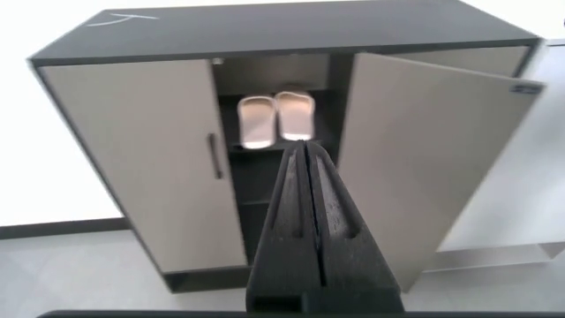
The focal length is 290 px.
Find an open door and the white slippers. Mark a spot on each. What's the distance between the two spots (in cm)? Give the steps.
Open door: at (424, 159), depth ≈ 39.3 cm
White slippers: at (296, 117), depth ≈ 49.3 cm
Difference in the image plane ≈ 18.4 cm
Depth difference = 49.3 − 39.3 = 10.0 cm
Straight-line distance = √(difference in the image plane² + depth difference²) = √(18.4² + 10.0²) = 20.9 cm
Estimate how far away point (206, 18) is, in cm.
42.1
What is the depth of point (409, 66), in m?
0.329
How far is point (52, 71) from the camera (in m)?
0.323
